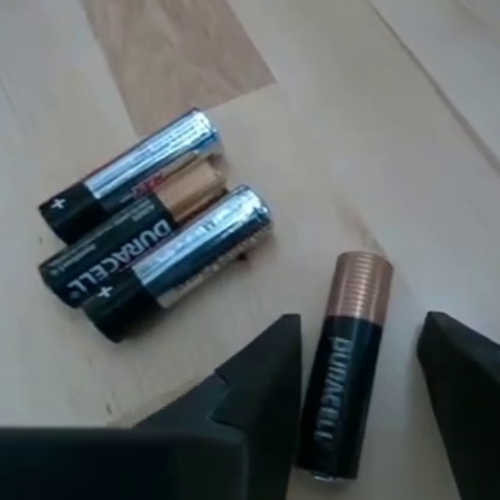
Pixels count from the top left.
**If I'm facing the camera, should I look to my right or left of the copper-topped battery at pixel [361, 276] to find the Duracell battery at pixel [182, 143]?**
Right

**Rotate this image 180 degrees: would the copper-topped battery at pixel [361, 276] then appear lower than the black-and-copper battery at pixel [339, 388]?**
Yes

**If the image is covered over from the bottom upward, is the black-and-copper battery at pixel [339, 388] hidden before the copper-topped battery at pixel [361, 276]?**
Yes

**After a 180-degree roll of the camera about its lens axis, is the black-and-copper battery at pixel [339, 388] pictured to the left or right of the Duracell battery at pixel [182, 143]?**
Left

